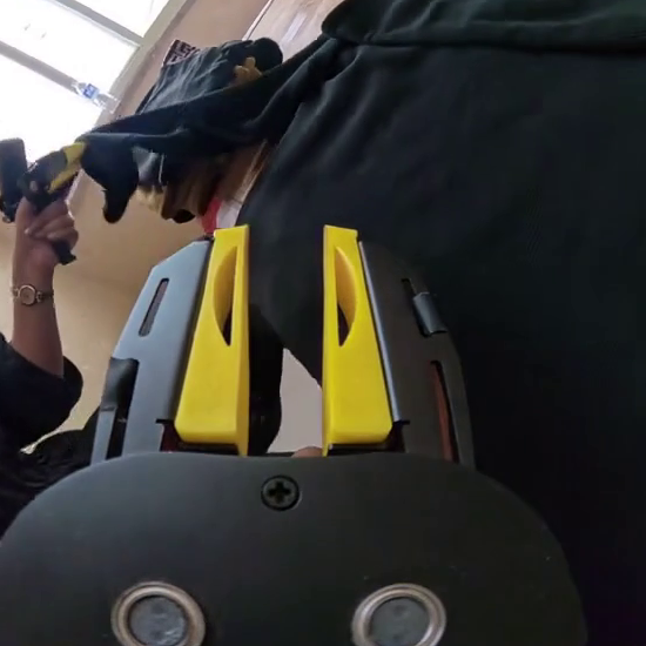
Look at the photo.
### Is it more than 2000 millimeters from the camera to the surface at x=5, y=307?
no

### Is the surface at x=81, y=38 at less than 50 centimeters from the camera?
no

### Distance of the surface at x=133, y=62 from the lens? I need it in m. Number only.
1.183

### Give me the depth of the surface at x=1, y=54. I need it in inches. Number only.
31.9

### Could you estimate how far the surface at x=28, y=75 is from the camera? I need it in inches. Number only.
38.5

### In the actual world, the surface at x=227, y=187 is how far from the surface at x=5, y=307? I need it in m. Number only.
1.360

